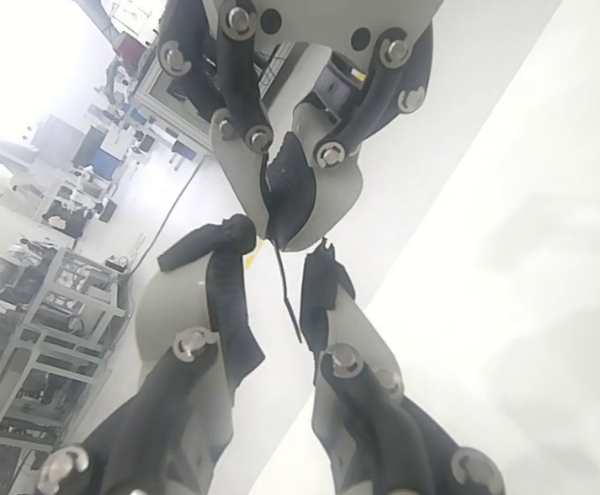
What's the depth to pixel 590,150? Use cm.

31 centimeters, roughly.

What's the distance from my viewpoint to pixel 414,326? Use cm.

Estimated at 35 centimeters.

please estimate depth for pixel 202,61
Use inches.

About 4 inches from the camera.

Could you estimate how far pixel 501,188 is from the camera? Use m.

Approximately 0.35 meters.

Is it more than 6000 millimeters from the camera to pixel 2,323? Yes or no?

No

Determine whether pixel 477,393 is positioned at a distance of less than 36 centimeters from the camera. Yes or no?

Yes

